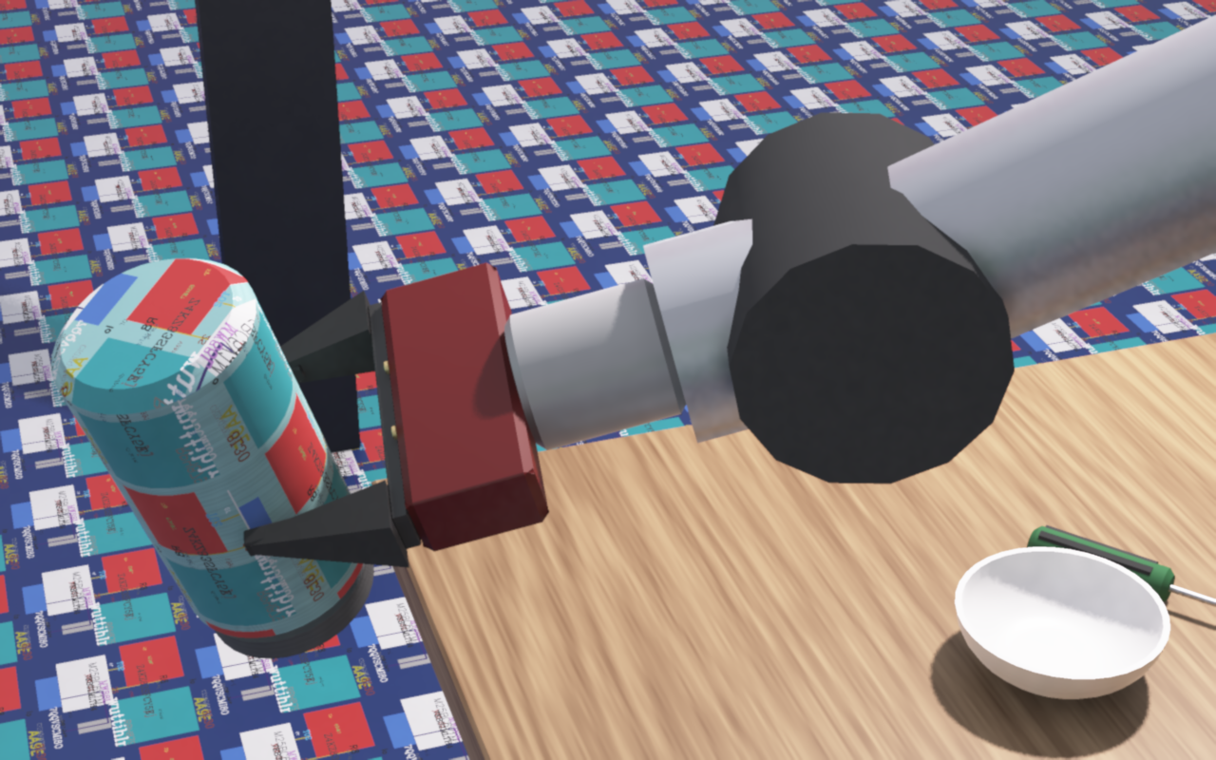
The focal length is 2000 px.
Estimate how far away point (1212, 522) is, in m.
1.092
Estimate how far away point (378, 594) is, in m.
2.184
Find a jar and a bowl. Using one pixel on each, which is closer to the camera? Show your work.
Jar: pixel (209, 447), depth ≈ 68.3 cm
Bowl: pixel (1061, 621), depth ≈ 101.0 cm
Comparison: 68.3 < 101.0
Answer: jar
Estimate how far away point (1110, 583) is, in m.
1.007
